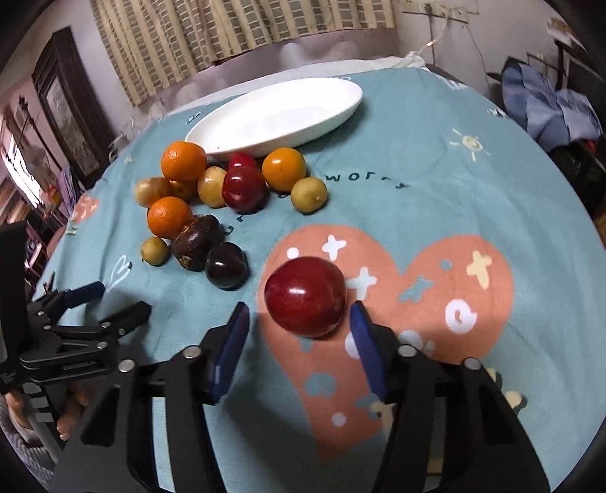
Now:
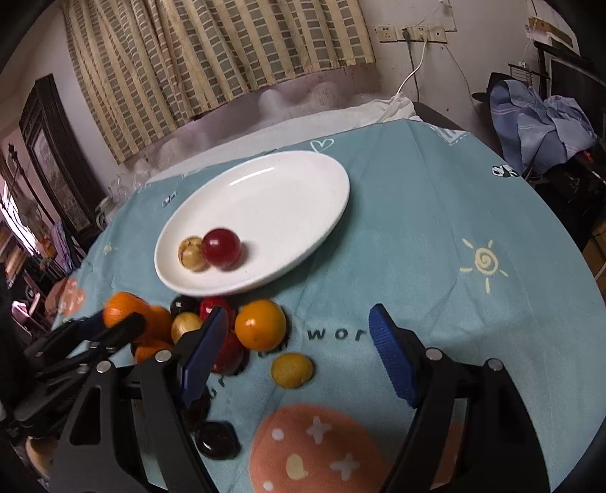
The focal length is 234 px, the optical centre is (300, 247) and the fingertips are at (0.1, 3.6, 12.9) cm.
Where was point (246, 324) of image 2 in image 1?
[273, 163]
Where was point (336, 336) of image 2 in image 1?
[350, 178]
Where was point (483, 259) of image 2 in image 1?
[469, 141]
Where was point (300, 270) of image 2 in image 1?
[318, 142]
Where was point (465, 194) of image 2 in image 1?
[458, 112]
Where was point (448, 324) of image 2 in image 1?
[441, 172]
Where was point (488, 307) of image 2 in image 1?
[475, 167]
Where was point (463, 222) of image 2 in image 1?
[455, 125]
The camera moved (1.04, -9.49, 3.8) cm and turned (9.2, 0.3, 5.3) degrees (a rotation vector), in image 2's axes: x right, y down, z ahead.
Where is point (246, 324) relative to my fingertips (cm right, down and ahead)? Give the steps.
In image 1: (273, 163)
Lens distortion: too large to triangulate
Estimated depth ~ 15.4 cm
Right of the camera ~ -3.7 cm
Down from the camera ~ 5.4 cm
Offset = (right, down, depth) - fingertips = (-3.7, 5.4, 15.4) - (0.1, 3.6, 12.9) = (-3.8, 1.8, 2.5) cm
Between the fingers? no
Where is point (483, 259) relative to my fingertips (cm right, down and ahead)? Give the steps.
In image 1: (469, 141)
Lens distortion: too large to triangulate
Estimated depth ~ 13.7 cm
Right of the camera ~ 14.0 cm
Down from the camera ~ 0.9 cm
Offset = (right, down, depth) - fingertips = (14.0, 0.9, 13.7) - (0.1, 3.6, 12.9) = (13.9, -2.7, 0.8) cm
Between the fingers? no
